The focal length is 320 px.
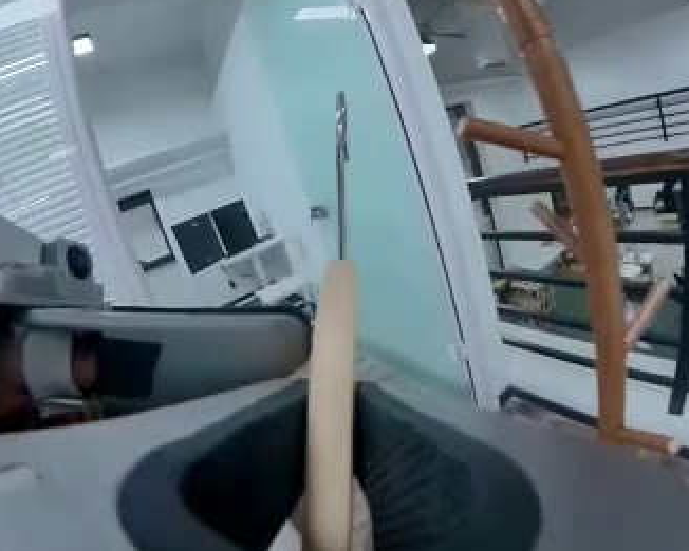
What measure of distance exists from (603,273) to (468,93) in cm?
678.6

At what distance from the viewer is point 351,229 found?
1.63 m

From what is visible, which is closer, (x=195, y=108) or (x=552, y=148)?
(x=552, y=148)

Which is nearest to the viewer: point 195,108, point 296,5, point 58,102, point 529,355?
point 58,102

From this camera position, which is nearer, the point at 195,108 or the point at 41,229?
the point at 41,229

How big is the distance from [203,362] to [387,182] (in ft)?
4.00

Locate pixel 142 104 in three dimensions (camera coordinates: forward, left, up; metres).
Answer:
(3.069, 2.428, 1.977)

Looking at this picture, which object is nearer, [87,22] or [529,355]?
[529,355]

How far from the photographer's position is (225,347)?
11.4cm

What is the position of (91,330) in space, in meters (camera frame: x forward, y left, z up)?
(0.096, 0.088, -0.022)

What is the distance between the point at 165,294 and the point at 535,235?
3.92 m

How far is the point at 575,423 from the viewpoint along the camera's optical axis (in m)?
1.15

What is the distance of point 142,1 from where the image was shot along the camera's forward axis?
2.06m

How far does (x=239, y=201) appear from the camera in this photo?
10.014 feet

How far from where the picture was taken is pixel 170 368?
0.11 metres

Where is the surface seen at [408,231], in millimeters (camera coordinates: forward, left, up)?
(1267, -261, 176)

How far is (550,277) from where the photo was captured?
3.771 feet

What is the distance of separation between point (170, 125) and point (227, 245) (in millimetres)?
1786

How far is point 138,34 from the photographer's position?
8.172 feet

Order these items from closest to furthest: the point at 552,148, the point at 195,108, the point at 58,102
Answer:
the point at 552,148 < the point at 58,102 < the point at 195,108

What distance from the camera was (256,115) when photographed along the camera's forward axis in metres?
2.11

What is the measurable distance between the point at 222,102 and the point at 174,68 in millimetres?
1270

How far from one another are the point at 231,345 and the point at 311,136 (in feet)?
5.36
